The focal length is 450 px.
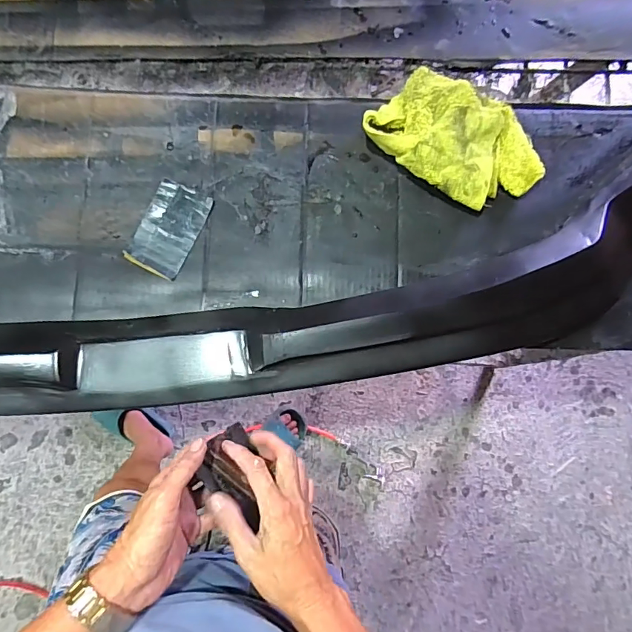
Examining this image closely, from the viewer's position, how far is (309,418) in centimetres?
130.5

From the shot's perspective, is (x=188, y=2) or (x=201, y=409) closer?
(x=188, y=2)

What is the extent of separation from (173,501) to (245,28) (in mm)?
582

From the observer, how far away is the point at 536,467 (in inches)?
54.08

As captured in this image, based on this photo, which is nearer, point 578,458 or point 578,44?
point 578,44

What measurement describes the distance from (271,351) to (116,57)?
0.448 meters

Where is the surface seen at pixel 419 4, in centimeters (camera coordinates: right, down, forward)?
(13.9, -42.0, 60.2)

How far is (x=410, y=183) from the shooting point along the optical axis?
57.6 centimetres

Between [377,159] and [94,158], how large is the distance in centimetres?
36.2

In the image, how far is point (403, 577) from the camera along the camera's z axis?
4.255 feet

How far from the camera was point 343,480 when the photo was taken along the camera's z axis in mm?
1300

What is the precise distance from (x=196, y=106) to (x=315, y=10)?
20.8 cm

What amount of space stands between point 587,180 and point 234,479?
0.566m

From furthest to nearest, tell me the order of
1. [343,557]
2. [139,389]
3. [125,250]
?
1. [343,557]
2. [125,250]
3. [139,389]

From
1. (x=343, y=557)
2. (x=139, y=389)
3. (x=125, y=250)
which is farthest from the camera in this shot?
(x=343, y=557)

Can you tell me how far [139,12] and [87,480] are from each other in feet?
3.756

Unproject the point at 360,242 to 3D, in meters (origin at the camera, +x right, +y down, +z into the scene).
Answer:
(0.057, -0.092, 0.566)

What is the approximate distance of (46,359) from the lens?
486mm

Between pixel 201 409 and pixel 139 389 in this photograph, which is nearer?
pixel 139 389

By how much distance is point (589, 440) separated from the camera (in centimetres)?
139.8

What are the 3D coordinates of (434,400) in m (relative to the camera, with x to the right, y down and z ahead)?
(0.358, 0.255, 1.352)

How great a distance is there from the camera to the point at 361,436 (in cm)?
131.4

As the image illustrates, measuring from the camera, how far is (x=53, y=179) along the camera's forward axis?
56.5 cm
